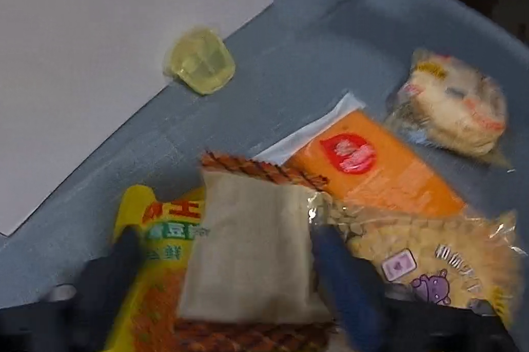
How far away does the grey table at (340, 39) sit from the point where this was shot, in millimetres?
~227 millimetres
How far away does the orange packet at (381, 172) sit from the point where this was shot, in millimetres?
~144 millimetres
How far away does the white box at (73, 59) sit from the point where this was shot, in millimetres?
~147 millimetres
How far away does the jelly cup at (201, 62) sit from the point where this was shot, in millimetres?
~195 millimetres
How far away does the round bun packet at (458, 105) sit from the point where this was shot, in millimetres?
~154 millimetres
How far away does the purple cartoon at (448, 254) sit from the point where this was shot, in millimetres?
~98 millimetres
